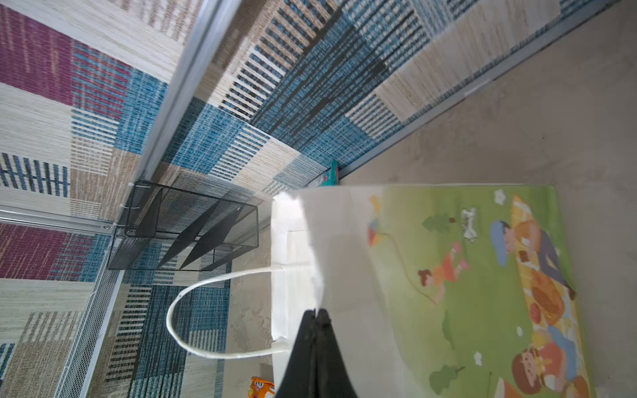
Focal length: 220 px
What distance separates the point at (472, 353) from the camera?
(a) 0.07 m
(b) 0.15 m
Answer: (b) 0.15 m
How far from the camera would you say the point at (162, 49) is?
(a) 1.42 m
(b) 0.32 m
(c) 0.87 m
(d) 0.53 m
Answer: (b) 0.32 m
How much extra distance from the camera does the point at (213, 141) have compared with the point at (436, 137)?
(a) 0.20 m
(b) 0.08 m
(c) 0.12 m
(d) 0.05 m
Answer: (b) 0.08 m
